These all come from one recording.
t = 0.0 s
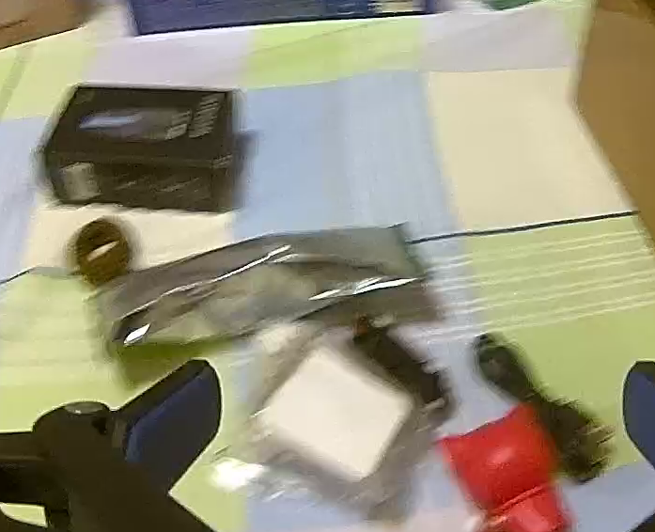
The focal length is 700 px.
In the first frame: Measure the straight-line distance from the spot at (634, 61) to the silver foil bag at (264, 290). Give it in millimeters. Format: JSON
{"answer_mm": 274}
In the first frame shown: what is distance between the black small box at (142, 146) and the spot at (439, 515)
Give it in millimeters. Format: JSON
{"answer_mm": 284}
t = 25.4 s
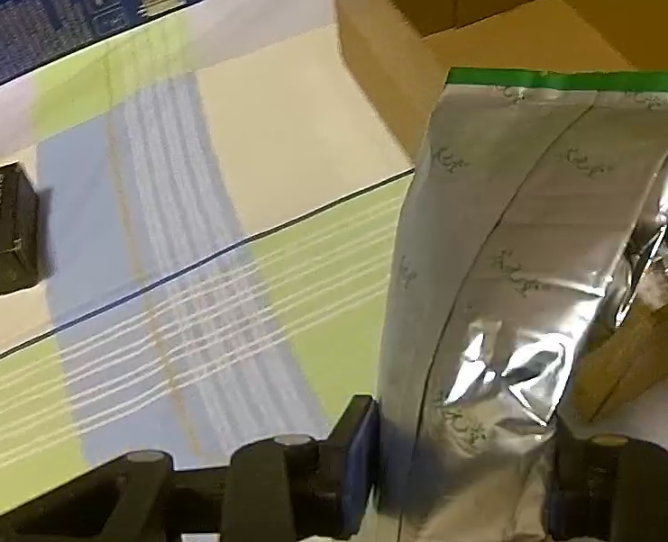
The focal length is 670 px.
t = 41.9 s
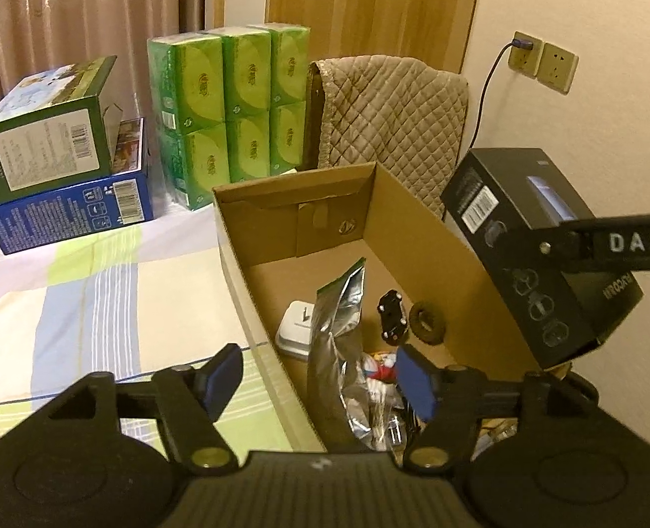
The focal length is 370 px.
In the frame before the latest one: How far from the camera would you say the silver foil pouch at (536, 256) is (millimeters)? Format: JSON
{"answer_mm": 124}
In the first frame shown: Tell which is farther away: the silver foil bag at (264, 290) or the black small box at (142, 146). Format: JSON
{"answer": "black small box"}
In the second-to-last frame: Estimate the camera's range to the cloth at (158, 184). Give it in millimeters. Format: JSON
{"answer_mm": 477}
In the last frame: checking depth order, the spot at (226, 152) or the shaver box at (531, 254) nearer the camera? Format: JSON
{"answer": "shaver box at (531, 254)"}
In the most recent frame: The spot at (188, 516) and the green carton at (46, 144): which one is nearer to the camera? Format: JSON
{"answer": "spot at (188, 516)"}
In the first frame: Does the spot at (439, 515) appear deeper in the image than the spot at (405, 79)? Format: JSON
{"answer": false}
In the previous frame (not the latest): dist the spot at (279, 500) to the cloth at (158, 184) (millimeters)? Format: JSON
{"answer_mm": 419}
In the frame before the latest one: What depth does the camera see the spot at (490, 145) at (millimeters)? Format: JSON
{"answer_mm": 146}
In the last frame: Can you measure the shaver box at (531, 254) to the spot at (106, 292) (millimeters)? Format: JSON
{"answer_mm": 464}
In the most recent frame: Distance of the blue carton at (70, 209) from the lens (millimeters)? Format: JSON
{"answer_mm": 454}
